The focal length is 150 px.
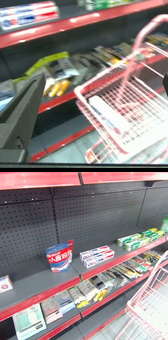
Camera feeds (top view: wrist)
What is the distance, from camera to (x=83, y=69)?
0.963 m

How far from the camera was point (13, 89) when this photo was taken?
916mm

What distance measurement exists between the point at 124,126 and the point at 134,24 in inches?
37.33

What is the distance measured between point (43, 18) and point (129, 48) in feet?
2.458

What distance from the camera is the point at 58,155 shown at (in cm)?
116.9

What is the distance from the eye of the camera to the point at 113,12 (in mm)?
729

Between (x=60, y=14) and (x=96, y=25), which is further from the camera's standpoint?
(x=96, y=25)

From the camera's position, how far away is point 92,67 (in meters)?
0.997

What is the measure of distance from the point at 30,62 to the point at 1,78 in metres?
0.209

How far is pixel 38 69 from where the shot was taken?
0.991 meters

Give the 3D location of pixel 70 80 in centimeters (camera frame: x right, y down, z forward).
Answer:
(-8.5, -2.2, 92.0)

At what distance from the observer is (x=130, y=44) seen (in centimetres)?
127.1

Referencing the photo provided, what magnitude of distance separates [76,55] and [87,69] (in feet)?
0.615

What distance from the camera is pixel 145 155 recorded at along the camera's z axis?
1.114 meters

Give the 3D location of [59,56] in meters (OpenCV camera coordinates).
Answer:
(-0.165, -0.180, 1.029)

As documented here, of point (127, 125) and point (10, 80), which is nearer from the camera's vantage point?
point (127, 125)

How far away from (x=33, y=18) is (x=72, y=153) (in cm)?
96.9

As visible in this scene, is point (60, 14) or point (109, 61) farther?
point (109, 61)

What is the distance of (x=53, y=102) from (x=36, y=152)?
0.448m

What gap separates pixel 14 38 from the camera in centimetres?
58.8

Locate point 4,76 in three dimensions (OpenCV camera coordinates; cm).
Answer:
(-51.5, -4.6, 101.4)
